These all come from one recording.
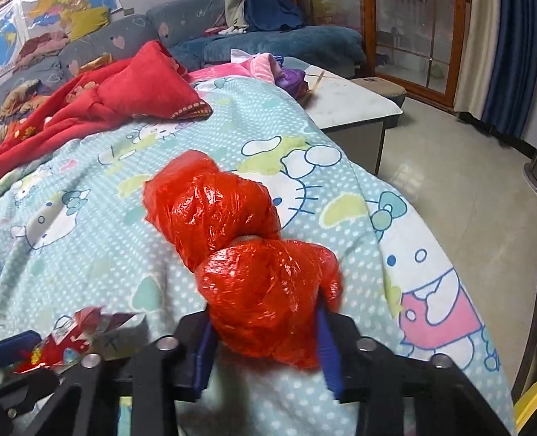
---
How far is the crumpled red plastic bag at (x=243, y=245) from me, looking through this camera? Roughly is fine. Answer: ~10 cm
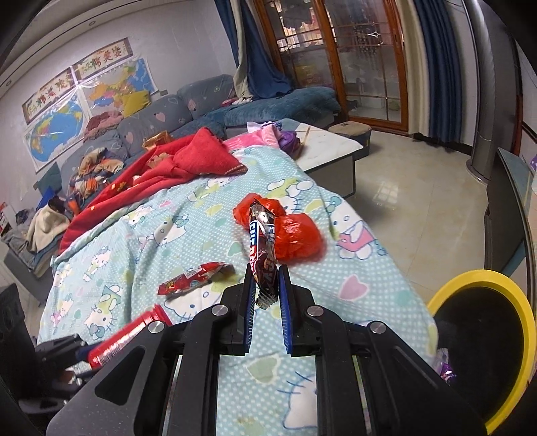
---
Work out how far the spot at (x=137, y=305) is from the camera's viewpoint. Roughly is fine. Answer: ~24 cm
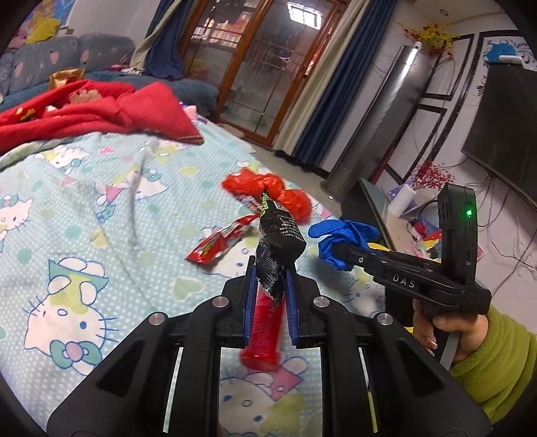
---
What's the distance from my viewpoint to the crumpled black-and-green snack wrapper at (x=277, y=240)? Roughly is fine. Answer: ~11 cm
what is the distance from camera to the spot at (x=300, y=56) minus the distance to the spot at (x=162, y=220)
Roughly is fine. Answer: ~162 cm
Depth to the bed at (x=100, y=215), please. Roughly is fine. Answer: ~18 cm
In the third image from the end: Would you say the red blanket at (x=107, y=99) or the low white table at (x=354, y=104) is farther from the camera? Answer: The low white table
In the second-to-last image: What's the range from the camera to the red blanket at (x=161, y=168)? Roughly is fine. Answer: ~51 cm
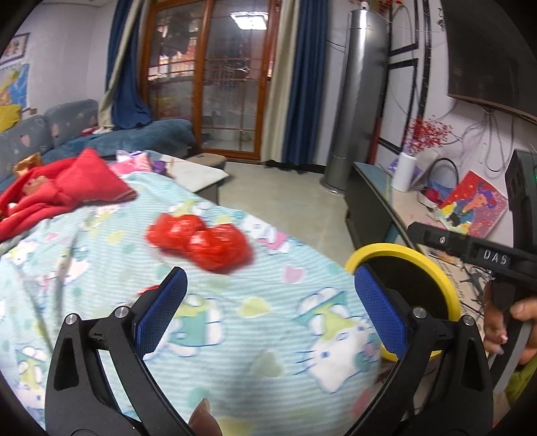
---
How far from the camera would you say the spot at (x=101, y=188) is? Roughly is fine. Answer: ~32 cm
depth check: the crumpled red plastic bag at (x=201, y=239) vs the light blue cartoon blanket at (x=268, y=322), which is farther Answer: The crumpled red plastic bag
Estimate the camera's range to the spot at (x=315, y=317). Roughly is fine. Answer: ~19 cm
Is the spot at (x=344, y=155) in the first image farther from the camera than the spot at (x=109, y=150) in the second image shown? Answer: No
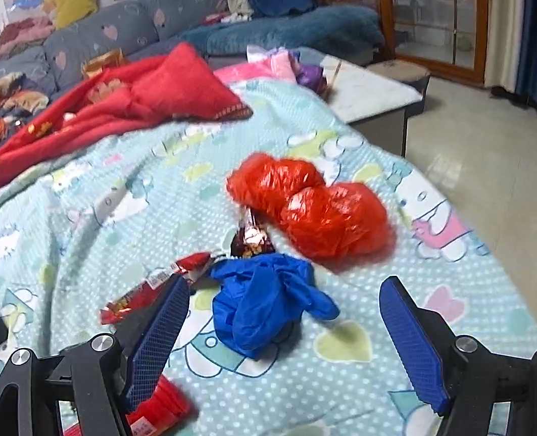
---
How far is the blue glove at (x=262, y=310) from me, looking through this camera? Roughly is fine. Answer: ~17 cm
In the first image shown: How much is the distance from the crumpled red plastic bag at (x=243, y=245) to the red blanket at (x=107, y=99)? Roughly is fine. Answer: ~37 cm
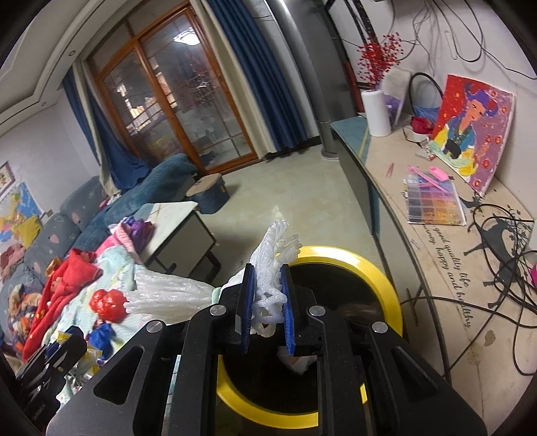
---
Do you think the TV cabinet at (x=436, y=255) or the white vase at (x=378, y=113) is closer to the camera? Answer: The TV cabinet
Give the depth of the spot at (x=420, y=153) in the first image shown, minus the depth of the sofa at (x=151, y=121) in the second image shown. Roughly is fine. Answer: -88 cm
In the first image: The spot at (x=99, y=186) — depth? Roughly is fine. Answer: ~22 cm
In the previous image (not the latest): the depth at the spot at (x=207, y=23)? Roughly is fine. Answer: ~225 cm
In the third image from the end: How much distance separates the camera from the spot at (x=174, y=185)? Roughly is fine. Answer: ~40 cm
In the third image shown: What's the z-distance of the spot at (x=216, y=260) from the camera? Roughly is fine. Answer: ~22 cm
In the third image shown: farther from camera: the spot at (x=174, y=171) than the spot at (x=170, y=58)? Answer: No
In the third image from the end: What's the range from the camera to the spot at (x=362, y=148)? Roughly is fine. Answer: ~167 cm
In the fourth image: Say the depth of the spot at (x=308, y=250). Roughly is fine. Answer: ~28 cm
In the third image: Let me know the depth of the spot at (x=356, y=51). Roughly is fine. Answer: ~140 cm
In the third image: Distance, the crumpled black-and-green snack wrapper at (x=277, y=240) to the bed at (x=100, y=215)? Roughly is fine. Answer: ~21 cm
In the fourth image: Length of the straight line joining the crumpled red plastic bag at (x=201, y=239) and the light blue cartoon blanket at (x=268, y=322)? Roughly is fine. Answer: ~12 cm
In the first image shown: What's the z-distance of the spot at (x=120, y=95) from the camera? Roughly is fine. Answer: ~30 cm
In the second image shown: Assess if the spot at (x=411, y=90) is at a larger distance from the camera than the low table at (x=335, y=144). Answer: Yes
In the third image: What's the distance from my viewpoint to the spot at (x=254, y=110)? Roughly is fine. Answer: ~228 cm
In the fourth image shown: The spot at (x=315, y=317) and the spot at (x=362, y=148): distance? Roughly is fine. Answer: ~181 cm
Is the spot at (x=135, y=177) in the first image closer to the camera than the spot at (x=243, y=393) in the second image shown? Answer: No
